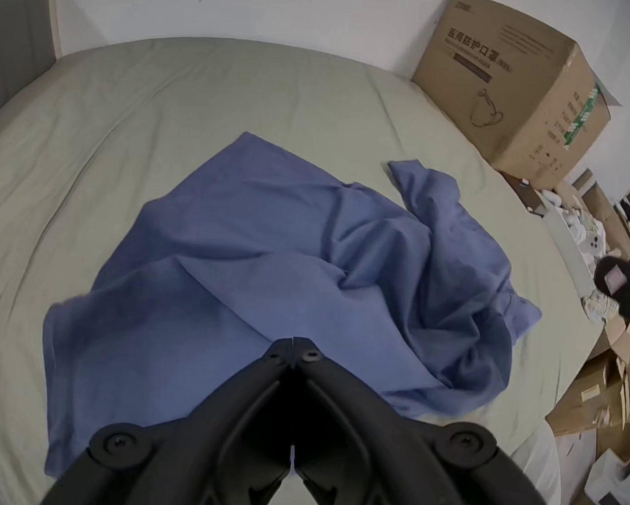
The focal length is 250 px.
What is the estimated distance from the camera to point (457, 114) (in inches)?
28.42

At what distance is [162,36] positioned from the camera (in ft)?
1.83

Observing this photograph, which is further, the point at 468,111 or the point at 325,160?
the point at 468,111

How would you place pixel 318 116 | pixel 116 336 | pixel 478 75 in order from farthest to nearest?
1. pixel 478 75
2. pixel 318 116
3. pixel 116 336

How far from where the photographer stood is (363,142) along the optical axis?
1.383 ft

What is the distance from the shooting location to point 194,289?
0.20 metres

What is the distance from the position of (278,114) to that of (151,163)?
0.24 metres

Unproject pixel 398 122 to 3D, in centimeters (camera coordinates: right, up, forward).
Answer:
(20.4, 30.5, 53.1)

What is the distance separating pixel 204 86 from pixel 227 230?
0.37 m

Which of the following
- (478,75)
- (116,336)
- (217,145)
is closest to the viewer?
(116,336)

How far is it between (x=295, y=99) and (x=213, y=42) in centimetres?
49.5

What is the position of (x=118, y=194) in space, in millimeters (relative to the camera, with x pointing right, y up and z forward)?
(-225, 64, 227)

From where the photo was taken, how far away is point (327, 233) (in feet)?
0.91

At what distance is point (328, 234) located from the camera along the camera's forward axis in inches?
10.85

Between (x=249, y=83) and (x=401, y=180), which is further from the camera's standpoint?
(x=249, y=83)

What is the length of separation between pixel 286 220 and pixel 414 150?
0.36 metres

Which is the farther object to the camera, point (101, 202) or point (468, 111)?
point (468, 111)

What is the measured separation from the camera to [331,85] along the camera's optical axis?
550mm

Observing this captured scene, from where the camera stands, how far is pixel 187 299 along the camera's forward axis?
19.4 cm

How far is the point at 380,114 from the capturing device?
20.63 inches

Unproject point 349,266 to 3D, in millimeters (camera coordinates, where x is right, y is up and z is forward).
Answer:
(36, -15, 261)

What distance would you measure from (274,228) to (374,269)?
11.3cm

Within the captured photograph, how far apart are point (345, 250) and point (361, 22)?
0.96 m
